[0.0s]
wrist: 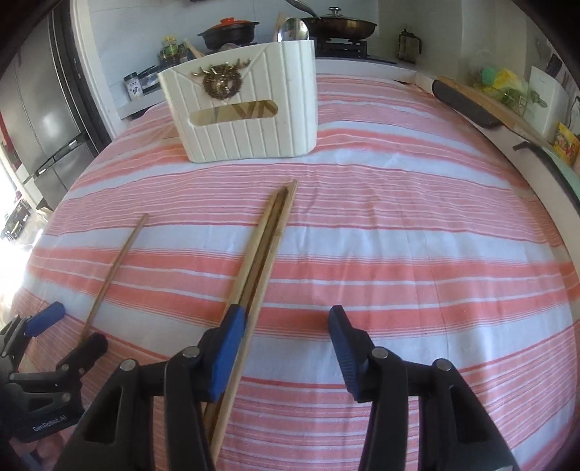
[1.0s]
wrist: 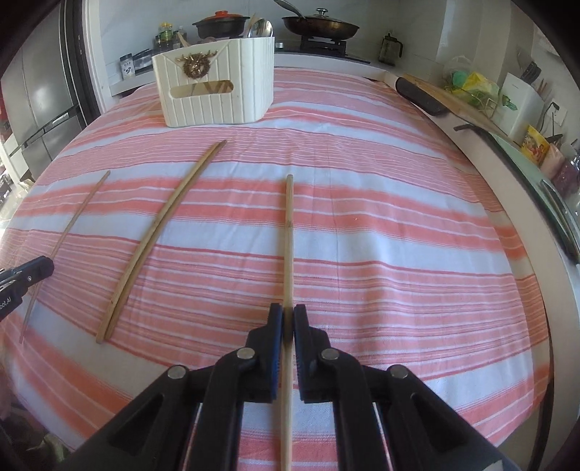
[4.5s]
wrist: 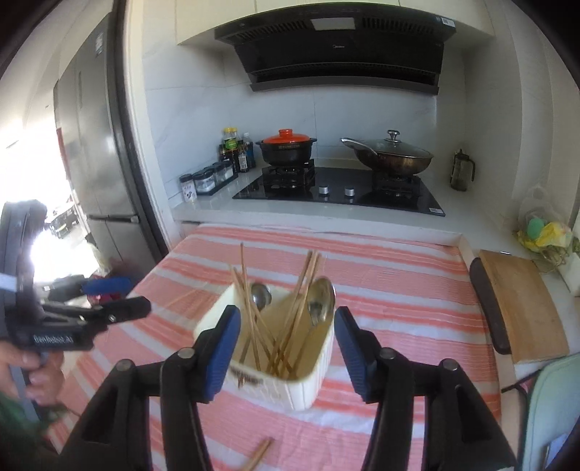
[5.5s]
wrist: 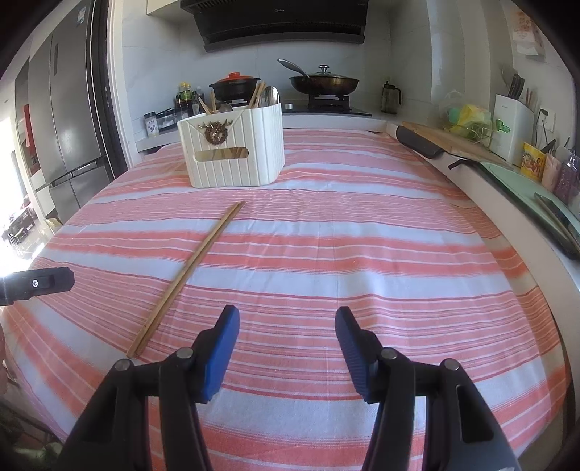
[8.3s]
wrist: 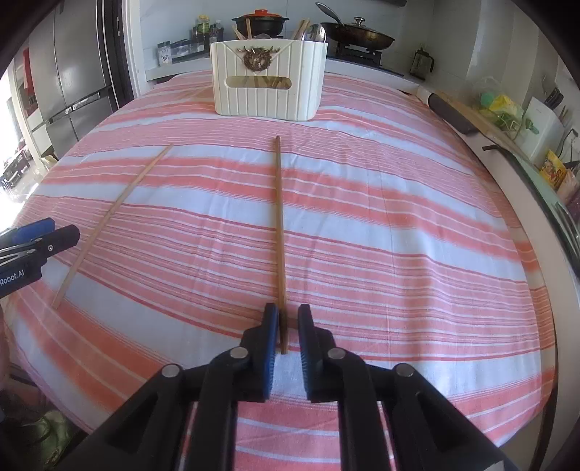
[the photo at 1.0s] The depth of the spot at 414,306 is 0.132 m.
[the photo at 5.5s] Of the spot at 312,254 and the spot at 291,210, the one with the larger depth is the spot at 291,210.
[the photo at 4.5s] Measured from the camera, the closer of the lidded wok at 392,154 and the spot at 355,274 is the spot at 355,274.
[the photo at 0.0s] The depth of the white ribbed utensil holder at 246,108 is 0.181 m.
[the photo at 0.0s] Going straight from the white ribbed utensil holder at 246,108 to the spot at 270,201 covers 0.099 m.
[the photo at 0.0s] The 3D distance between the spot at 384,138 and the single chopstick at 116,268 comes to 0.328 m.
